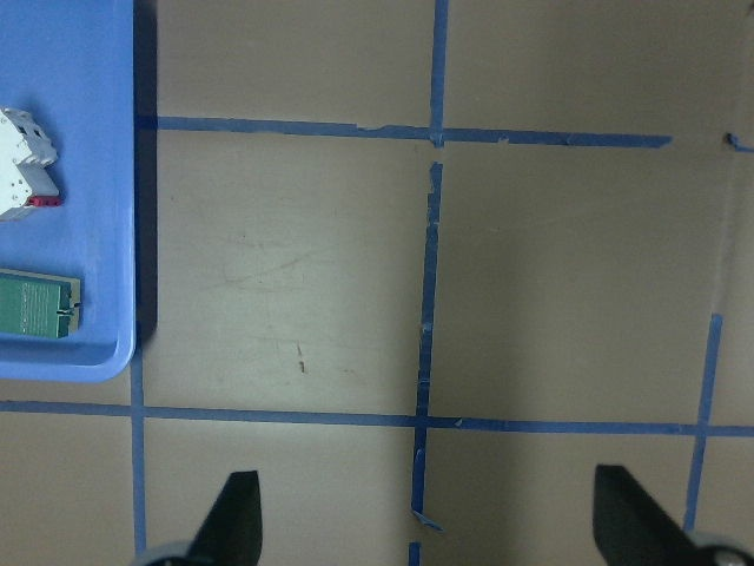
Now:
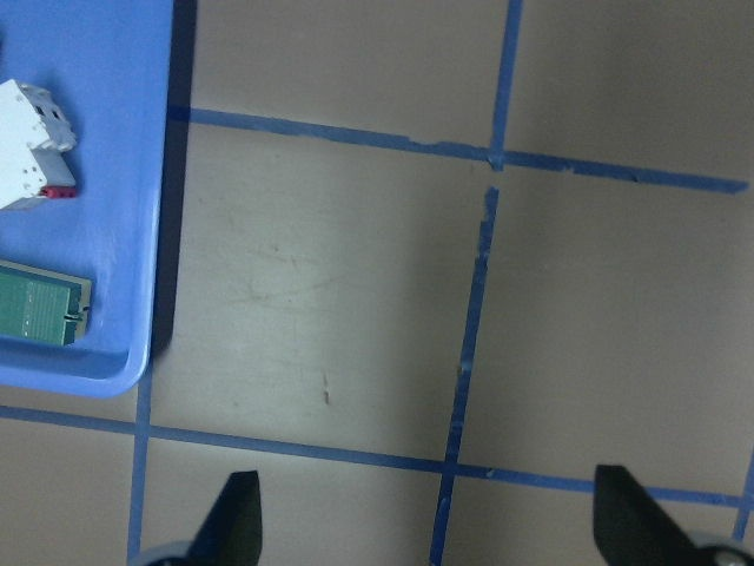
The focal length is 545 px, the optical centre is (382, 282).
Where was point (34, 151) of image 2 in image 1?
[19, 166]
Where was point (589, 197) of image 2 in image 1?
[523, 163]
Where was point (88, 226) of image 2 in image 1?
[74, 230]
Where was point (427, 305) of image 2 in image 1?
[385, 275]
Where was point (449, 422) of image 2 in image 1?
[417, 380]
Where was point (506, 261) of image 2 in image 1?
[453, 228]
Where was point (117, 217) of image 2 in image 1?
[98, 219]
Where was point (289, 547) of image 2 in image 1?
[282, 509]
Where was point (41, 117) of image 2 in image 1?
[24, 135]
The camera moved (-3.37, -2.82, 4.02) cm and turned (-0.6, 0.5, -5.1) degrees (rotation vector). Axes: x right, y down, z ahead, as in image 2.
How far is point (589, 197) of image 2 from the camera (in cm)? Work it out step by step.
In image 1: (523, 163)
Lens distortion: small
With the camera's turn undone = (523, 163) rotated by (0.6, -0.5, 5.1) degrees = (529, 170)
Parallax in x = 529 − 589 = -60 px
Pixels from centre = 529 − 382 = 147 px
Depth = (focal length × move right − pixels from centre × move ahead) / parallax = (545 × (-3.37) − 147 × 4.02) / (-60) = (-1836.65 − 590.94) / (-60) = -2427.59 / (-60) = 40.5 cm
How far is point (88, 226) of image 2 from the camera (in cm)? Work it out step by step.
In image 1: (74, 230)
Lens distortion: small
With the camera's turn undone = (74, 230) rotated by (0.6, -0.5, 5.1) degrees = (73, 196)
Parallax in y = 196 − 226 = -30 px
Pixels from centre = 196 − 282 = -86 px
Depth = (focal length × move down − pixels from centre × move ahead) / parallax = (545 × (-2.82) − (-86) × 4.02) / (-30) = (-1536.9 − (-345.72)) / (-30) = -1191.18 / (-30) = 39.7 cm
